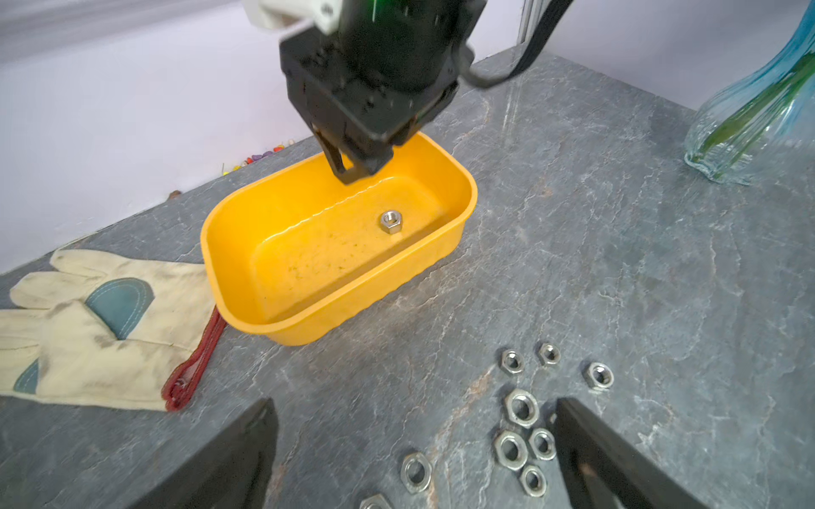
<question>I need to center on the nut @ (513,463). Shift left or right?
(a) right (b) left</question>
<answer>a</answer>
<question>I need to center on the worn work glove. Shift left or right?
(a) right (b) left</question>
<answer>b</answer>
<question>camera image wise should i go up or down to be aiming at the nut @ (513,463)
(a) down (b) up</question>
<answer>a</answer>
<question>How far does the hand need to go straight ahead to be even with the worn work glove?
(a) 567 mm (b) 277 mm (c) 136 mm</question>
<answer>c</answer>
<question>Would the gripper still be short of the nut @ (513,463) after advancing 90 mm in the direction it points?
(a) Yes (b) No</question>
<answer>b</answer>
